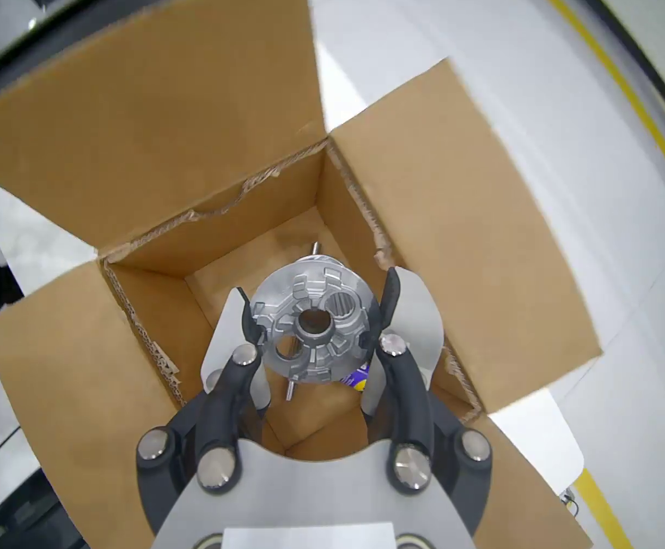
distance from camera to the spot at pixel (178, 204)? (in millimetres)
about 219 millimeters

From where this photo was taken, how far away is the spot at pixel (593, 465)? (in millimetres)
about 1040 millimeters

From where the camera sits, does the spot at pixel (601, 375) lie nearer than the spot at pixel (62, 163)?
no

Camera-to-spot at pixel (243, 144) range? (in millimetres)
about 202 millimeters

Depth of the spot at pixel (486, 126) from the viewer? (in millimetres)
about 221 millimeters

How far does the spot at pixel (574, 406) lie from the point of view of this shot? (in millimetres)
about 1040 millimeters

